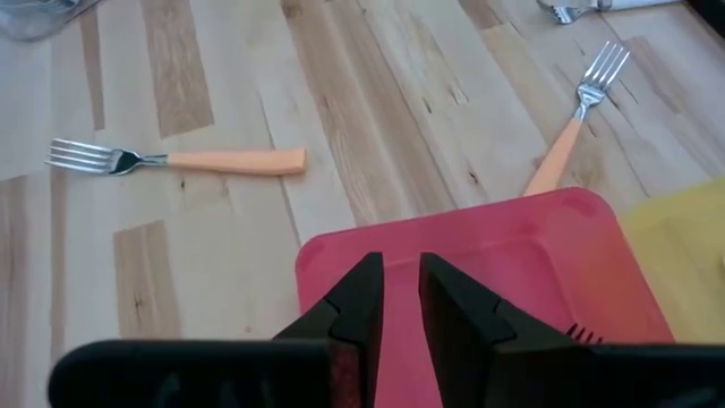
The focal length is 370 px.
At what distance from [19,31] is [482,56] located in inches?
17.68

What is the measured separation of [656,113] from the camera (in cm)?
31.9

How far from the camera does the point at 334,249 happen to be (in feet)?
0.724

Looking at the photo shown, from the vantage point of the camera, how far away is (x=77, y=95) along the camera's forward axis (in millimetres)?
328

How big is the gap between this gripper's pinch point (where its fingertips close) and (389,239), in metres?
0.124

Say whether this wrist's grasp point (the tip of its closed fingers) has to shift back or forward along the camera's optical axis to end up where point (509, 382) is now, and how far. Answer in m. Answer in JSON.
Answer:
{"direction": "back", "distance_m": 0.056}

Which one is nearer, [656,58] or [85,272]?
[85,272]

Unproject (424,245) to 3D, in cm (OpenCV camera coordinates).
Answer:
(4.0, 2.6, 25.2)

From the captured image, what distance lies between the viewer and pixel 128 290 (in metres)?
0.258

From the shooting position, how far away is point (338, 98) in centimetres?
32.7

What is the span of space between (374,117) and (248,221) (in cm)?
13.6

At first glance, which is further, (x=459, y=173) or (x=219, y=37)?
(x=219, y=37)

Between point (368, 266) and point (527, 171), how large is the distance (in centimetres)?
24.4

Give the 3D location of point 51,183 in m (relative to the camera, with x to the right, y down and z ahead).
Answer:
(-0.251, -0.019, 0.292)

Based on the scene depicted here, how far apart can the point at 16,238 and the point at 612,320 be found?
1.355 ft

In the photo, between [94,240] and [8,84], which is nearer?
[94,240]

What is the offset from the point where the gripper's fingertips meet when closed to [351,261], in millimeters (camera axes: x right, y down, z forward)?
(-20, 17, 130)

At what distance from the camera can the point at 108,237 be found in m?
0.274

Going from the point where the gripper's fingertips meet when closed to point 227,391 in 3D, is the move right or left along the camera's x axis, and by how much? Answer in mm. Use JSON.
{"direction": "left", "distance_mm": 24}

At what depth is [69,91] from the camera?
1.082 feet

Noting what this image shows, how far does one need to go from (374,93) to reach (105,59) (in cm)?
25.7

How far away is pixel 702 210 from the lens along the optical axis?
28.1 cm

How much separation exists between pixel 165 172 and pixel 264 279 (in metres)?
0.124

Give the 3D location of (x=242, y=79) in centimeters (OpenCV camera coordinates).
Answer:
(-11.2, -11.6, 33.6)

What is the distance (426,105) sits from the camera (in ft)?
1.062

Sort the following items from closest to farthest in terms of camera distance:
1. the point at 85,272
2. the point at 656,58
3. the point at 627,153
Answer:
1. the point at 85,272
2. the point at 627,153
3. the point at 656,58

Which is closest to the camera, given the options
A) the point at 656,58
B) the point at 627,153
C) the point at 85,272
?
the point at 85,272
